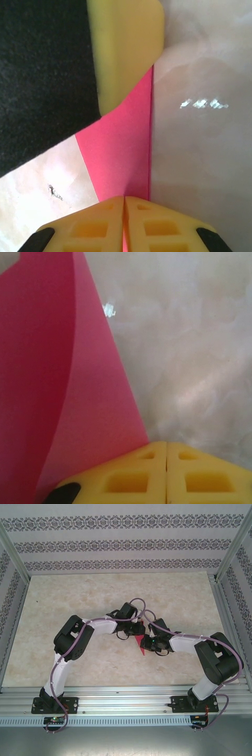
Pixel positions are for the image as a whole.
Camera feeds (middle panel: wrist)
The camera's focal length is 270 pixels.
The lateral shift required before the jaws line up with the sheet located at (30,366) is 0.033 m left.
